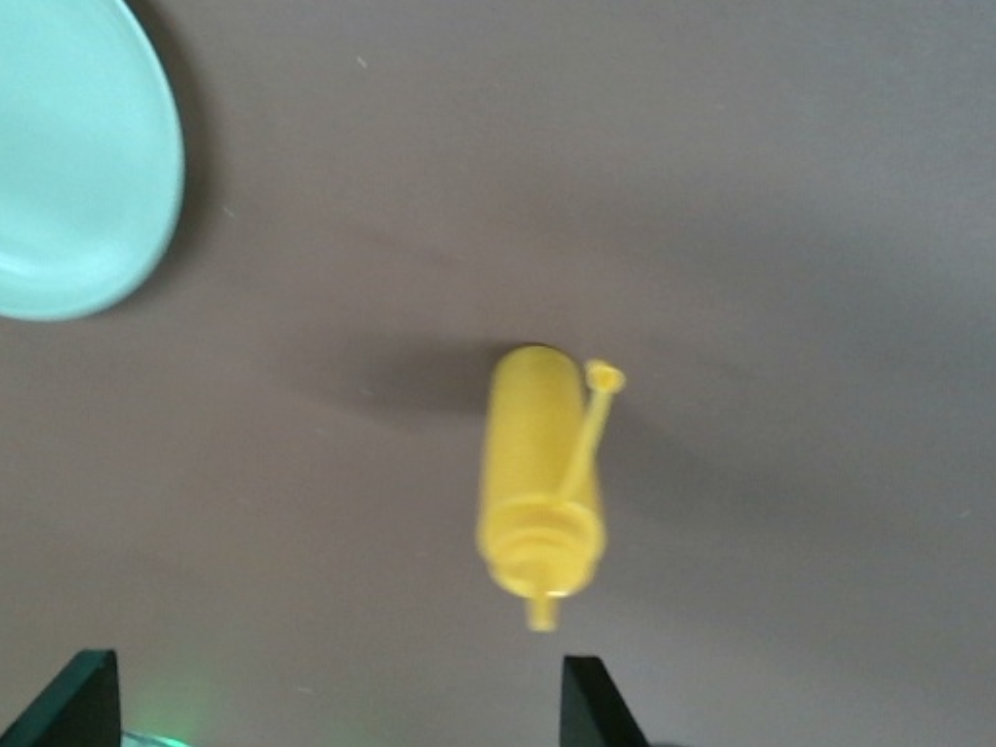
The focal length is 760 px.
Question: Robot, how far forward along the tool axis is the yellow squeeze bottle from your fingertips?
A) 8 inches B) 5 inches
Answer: B

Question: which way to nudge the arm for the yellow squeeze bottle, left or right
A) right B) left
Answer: A

